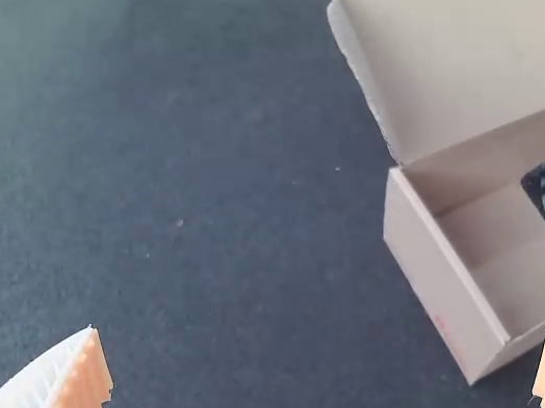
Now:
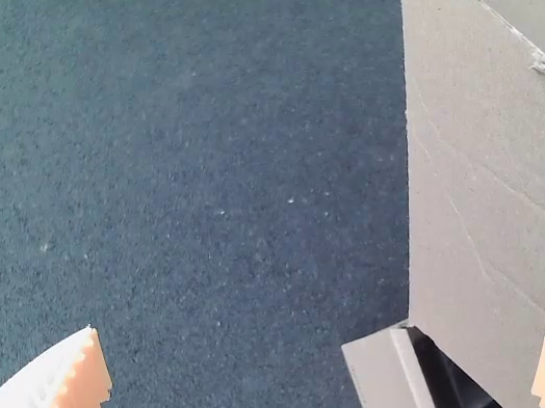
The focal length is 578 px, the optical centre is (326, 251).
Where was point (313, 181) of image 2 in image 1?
[349, 156]
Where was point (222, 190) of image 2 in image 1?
[293, 171]
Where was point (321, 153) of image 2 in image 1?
[351, 140]
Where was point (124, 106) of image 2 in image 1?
[219, 136]
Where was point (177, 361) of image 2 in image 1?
[280, 272]
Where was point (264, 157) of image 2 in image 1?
[316, 148]
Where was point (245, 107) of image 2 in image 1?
[298, 123]
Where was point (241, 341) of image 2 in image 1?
[321, 252]
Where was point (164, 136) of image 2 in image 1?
[250, 148]
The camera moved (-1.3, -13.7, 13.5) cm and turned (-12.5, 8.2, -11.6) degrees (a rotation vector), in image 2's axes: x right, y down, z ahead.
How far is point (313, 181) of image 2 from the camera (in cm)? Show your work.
Same point in image 1: (349, 156)
Lens distortion: small
Corrected for the turn = (349, 156) rotated by (12.5, -8.2, 11.6) degrees = (298, 18)
Disparity in y = 18 - 181 = -163 px
Pixels from centre = 18 - 251 = -233 px
Depth = (focal length * move down - pixels from centre * move ahead) / disparity = (578 * (-13.7) - (-233) * 13.5) / (-163) = (-7918.6 - (-3145.5)) / (-163) = -4773.1 / (-163) = 29.3 cm
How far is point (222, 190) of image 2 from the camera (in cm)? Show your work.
Same point in image 1: (293, 171)
Lens distortion: small
Corrected for the turn = (293, 171) rotated by (12.5, -8.2, 11.6) degrees = (236, 20)
Disparity in y = 20 - 190 = -170 px
Pixels from centre = 20 - 251 = -231 px
Depth = (focal length * move down - pixels from centre * move ahead) / disparity = (578 * (-13.7) - (-231) * 13.5) / (-170) = (-7918.6 - (-3118.5)) / (-170) = -4800.1 / (-170) = 28.2 cm
